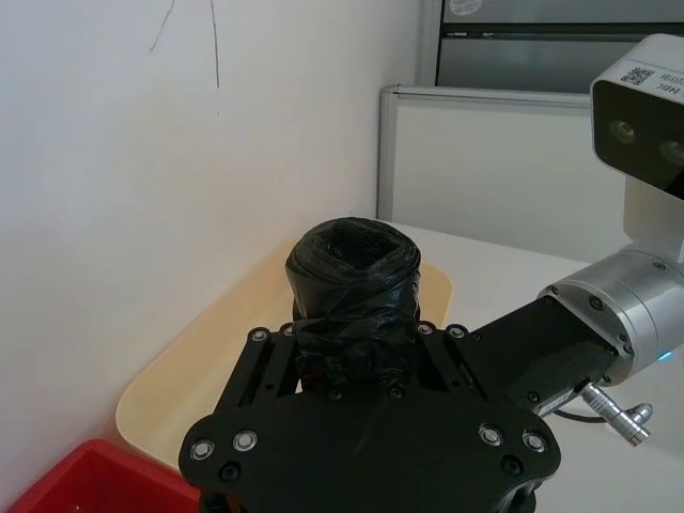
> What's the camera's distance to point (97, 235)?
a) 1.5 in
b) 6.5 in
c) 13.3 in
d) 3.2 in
c) 13.3 in
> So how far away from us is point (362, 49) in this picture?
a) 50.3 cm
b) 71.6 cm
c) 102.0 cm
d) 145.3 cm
b) 71.6 cm
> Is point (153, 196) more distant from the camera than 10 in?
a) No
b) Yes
b) Yes
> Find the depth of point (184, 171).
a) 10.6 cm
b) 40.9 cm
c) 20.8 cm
b) 40.9 cm
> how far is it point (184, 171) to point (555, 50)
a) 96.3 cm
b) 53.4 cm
a) 96.3 cm
